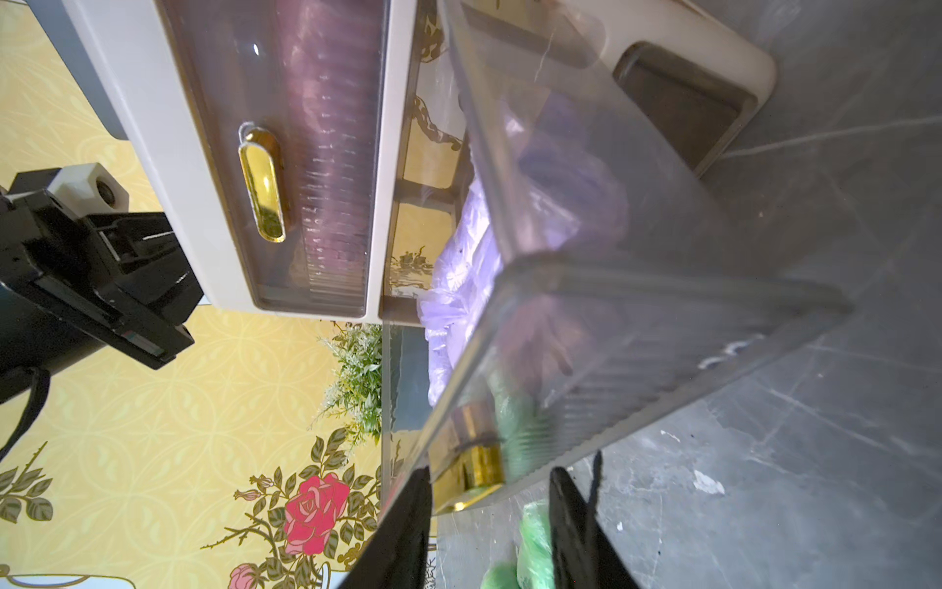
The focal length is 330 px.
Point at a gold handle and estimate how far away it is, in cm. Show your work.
Pixel: (260, 154)
Endpoints: (257, 127), (266, 239)
Size in the image = sqrt((266 - 257)**2 + (239 - 127)**2) = 112 px
True size ~ 5.7 cm
Depth = focal length * true size / size in the image = 330 * 5.7 / 112 = 16.8 cm
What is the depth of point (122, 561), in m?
0.552
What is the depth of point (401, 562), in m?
0.069
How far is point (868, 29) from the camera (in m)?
0.119
